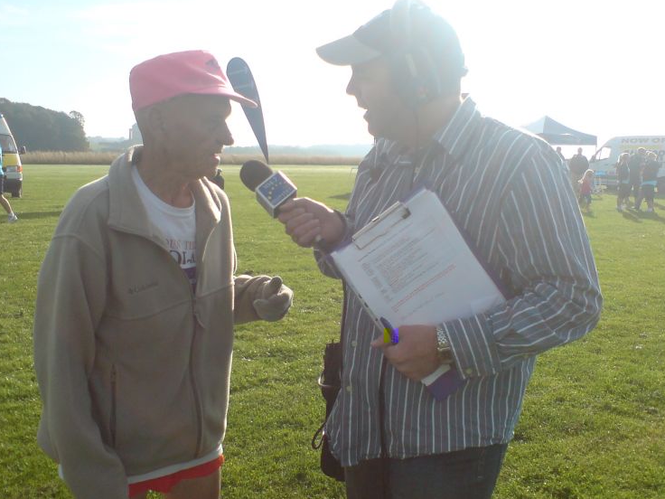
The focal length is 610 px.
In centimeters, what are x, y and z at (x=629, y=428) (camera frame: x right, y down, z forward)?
(221, 133, 452)

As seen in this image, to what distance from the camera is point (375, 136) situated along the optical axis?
75.3 inches

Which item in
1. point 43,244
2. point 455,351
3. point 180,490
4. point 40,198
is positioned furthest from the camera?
point 40,198

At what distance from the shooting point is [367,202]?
2117mm

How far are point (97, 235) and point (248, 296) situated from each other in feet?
2.60

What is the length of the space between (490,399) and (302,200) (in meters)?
0.90

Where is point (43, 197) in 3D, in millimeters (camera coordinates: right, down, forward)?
(-9249, -1665, 19500)

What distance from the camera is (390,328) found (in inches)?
66.3

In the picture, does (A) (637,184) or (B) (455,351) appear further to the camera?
(A) (637,184)

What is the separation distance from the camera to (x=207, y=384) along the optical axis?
2355mm

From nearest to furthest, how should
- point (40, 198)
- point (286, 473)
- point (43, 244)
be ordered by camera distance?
point (286, 473)
point (43, 244)
point (40, 198)

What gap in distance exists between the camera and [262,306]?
250 centimetres

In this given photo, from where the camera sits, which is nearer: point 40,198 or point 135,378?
point 135,378

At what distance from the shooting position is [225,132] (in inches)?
88.2

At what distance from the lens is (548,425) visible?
457 centimetres

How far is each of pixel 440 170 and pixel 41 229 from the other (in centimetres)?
1257

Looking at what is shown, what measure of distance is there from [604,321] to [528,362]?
5867 millimetres

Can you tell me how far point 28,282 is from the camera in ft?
26.8

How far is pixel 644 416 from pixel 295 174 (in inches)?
1484

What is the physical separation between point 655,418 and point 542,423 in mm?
921

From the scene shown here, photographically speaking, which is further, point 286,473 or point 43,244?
point 43,244

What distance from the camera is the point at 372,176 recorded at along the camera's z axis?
85.1 inches

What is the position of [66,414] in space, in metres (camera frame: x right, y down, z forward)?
(-0.85, 0.53, 1.95)
